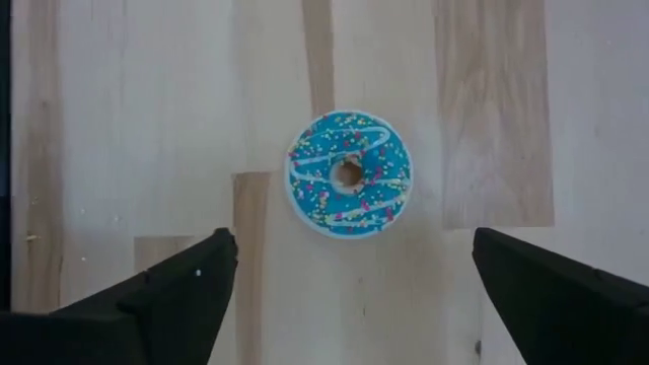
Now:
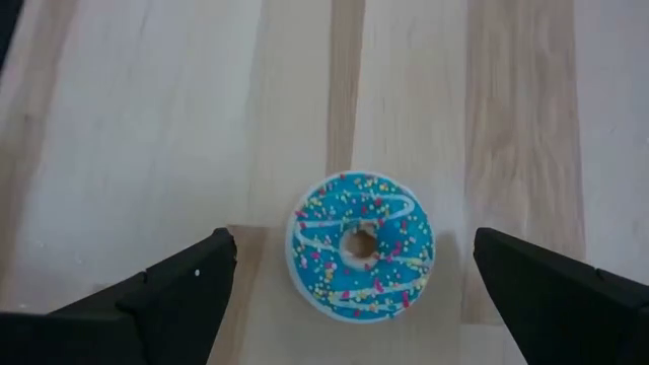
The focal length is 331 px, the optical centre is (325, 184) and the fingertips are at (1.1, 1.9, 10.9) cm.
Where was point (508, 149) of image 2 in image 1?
[478, 74]
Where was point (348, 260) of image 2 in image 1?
[339, 188]
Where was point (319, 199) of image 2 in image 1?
[307, 139]
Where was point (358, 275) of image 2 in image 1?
[348, 199]
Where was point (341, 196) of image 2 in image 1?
[325, 134]
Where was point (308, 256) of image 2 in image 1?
[304, 188]
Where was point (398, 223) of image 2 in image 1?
[376, 151]
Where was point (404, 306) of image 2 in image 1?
[389, 220]
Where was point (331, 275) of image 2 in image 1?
[325, 201]
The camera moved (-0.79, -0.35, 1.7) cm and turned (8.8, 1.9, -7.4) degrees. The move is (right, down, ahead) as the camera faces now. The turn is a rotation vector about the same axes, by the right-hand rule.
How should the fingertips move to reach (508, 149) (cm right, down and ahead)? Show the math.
In image 1: (478, 74)
Lens distortion: small
Without the rotation = (478, 74) rotated by (-8.8, -1.9, 7.4) degrees = (469, 148)
Shift in x = 469 − 508 = -39 px
Pixels from centre = 469 − 325 = 144 px
Depth = (focal length × move right − pixels from centre × move ahead) ÷ shift = (331 × (-0.79) − 144 × 1.7) ÷ (-39) = (-261.49 − 244.8) ÷ (-39) = -506.29 ÷ (-39) = 13.0 cm
Right of the camera = (x − centre x) × depth ÷ focal length = (508 − 325) × 13.0 ÷ 331 = 7.2 cm
Down from the camera = (y − centre y) × depth ÷ focal length = (149 − 184) × 13.0 ÷ 331 = -1.4 cm
Offset = (right, down, depth) − fingertips = (7.2, -1.4, 13.0) − (1.1, 1.9, 10.9) = (6.1, -3.3, 2.1) cm
Is that point where the fingertips would close? no
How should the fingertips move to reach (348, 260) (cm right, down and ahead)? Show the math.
In image 1: (339, 188)
Lens distortion: small
Without the rotation = (339, 188) rotated by (-8.8, -1.9, 7.4) degrees = (324, 240)
Shift in x = 324 − 348 = -24 px
Pixels from centre = 324 − 325 = -1 px
Depth = (focal length × move right − pixels from centre × move ahead) ÷ shift = (331 × (-0.79) − (-1) × 1.7) ÷ (-24) = (-261.49 − (-1.7)) ÷ (-24) = -259.79 ÷ (-24) = 10.8 cm
Right of the camera = (x − centre x) × depth ÷ focal length = (348 − 325) × 10.8 ÷ 331 = 0.8 cm
Down from the camera = (y − centre y) × depth ÷ focal length = (260 − 184) × 10.8 ÷ 331 = 2.5 cm
Offset = (right, down, depth) − fingertips = (0.8, 2.5, 10.8) − (1.1, 1.9, 10.9) = (-0.3, 0.6, -0.1) cm
Is that point where the fingertips would close? yes
